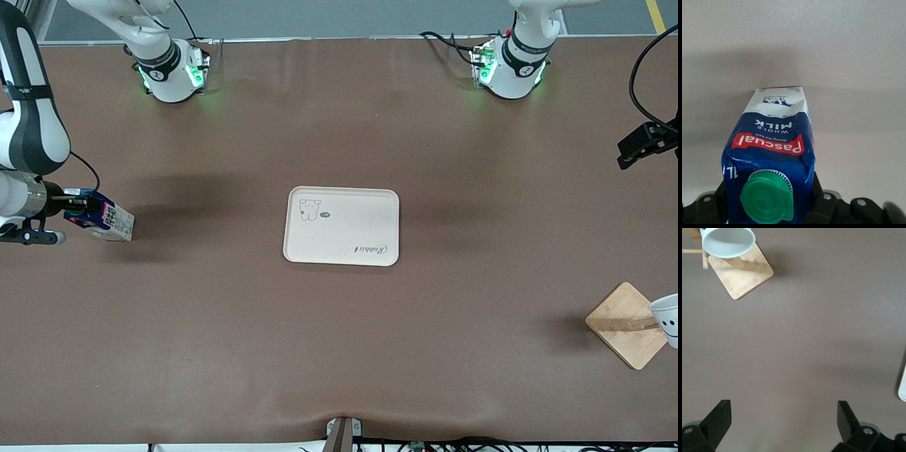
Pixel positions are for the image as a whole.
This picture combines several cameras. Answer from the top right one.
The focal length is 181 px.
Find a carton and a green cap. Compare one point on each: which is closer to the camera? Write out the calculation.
Carton: at (773, 140), depth ~ 14.2 cm
Green cap: at (766, 195), depth ~ 11.1 cm
Compare the depths: 11.1 < 14.2
Closer: green cap
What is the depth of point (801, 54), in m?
0.266
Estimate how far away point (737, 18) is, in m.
0.245
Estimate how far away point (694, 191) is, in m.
0.366
